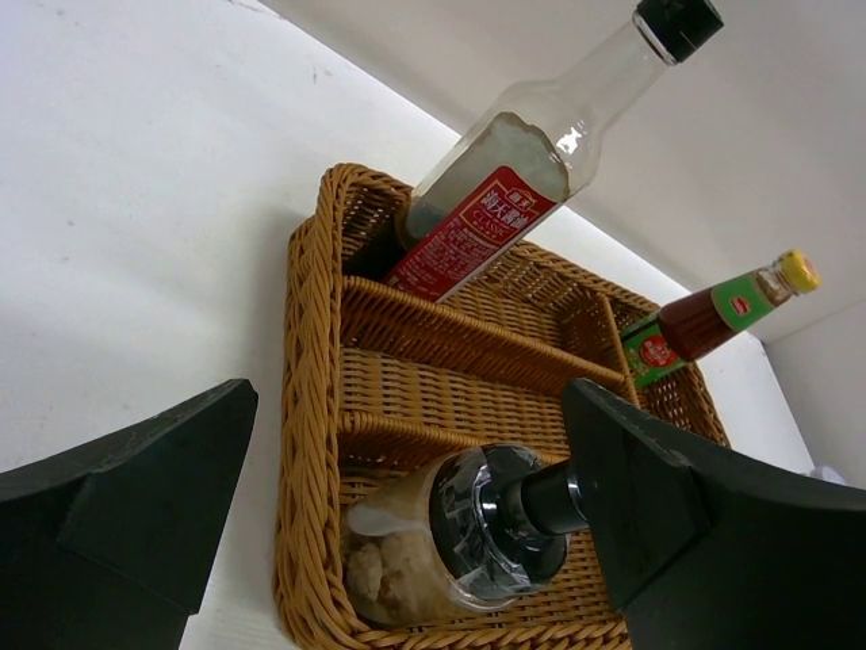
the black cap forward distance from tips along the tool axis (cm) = 15.0
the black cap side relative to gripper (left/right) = right
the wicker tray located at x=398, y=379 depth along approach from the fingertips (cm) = 11.8
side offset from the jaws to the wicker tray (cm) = 1.1 to the left
